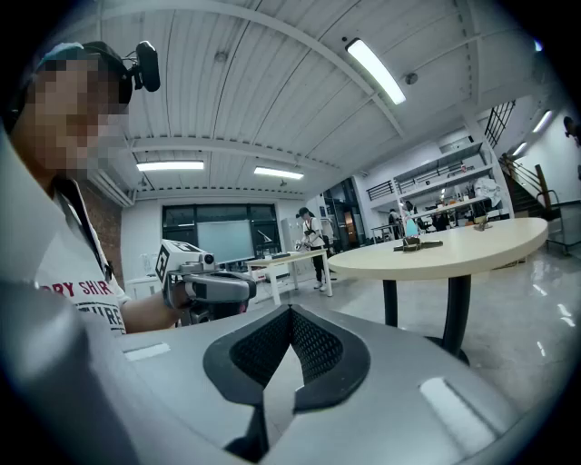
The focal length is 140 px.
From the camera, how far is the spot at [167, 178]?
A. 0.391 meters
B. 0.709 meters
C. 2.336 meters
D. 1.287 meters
C
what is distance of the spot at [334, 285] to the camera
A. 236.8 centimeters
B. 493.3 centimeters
A
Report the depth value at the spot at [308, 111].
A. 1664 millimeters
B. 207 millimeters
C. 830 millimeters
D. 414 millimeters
A
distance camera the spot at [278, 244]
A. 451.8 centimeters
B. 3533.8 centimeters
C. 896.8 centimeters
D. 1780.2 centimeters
A
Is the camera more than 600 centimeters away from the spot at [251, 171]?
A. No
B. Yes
A
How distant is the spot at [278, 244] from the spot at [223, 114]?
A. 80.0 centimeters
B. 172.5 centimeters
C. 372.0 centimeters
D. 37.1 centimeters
C
